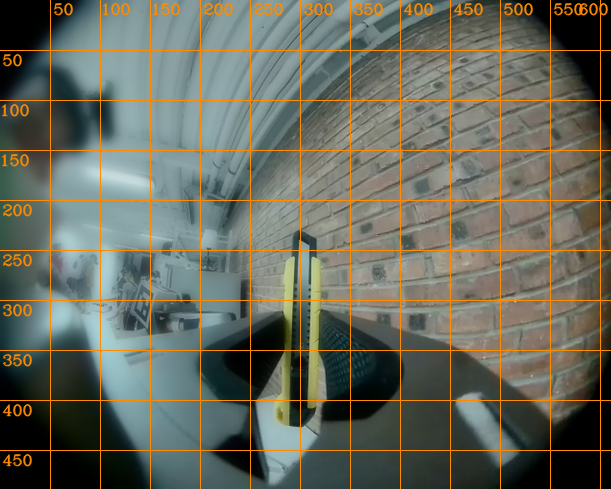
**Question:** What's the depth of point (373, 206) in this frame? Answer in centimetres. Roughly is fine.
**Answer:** 37 cm

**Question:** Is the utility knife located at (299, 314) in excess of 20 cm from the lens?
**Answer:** no

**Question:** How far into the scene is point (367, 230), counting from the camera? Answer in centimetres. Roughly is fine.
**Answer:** 38 cm

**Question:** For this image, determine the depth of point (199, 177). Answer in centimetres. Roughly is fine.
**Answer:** 176 cm

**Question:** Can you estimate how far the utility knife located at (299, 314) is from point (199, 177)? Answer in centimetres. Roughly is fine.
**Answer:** 254 cm

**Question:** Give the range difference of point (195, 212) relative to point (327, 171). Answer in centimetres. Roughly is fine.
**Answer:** 157 cm

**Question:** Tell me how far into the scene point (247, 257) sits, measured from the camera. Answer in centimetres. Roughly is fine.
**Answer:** 117 cm

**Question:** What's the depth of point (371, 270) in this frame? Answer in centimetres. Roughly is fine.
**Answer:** 35 cm

